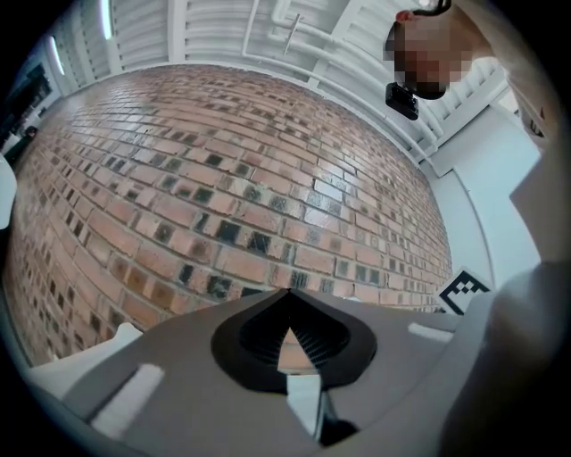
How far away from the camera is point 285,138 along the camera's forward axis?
0.464m

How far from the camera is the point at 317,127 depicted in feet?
1.884

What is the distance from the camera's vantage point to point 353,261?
0.376 metres

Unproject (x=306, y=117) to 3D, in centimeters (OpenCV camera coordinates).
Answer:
(10.5, -57.2, 58.4)

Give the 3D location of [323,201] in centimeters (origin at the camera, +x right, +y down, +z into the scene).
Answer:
(11.7, -8.2, 41.3)

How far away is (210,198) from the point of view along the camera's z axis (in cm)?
30.5

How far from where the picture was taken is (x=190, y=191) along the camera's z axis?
11.56 inches

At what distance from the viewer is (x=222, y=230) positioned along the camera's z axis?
0.956 feet

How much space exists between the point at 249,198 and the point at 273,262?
0.569 ft

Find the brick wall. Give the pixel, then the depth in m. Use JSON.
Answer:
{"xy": [222, 187], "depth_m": 0.324}

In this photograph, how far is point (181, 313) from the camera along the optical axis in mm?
205

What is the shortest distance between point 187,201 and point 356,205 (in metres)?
0.528

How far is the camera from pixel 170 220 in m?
0.257

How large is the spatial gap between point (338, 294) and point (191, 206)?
1.433ft

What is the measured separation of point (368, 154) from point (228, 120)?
2.421ft

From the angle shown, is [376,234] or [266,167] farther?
[376,234]

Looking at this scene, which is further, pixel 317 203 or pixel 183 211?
pixel 317 203

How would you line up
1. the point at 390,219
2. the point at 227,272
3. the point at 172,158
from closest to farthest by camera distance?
the point at 227,272, the point at 172,158, the point at 390,219
